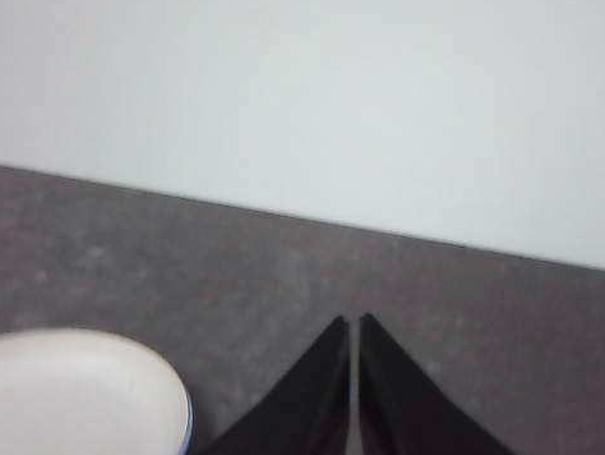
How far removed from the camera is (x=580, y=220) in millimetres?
694

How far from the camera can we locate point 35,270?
0.659 m

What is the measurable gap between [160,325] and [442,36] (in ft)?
1.453

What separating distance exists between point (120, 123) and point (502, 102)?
536 mm

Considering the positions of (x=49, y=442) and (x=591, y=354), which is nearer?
(x=49, y=442)

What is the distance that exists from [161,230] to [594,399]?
53.5 centimetres

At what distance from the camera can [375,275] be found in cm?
67.3

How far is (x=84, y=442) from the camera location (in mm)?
428

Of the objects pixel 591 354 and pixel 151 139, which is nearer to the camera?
pixel 591 354

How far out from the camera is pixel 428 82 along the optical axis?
26.90 inches

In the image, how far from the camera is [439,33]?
65.3 cm

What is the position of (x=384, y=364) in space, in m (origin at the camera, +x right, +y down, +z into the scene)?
(0.014, 0.023, 0.097)

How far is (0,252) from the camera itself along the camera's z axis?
69.4 centimetres

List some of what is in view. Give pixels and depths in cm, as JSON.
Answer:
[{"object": "white plate", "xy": [49, 408], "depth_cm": 46.1}, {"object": "blue plate", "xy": [185, 430], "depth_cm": 40.8}]

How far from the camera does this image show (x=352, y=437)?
1.441ft

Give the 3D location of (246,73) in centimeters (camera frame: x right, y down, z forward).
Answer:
(-7.3, -20.3, 75.7)

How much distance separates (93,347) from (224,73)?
41.6 centimetres

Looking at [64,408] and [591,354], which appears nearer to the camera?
[64,408]
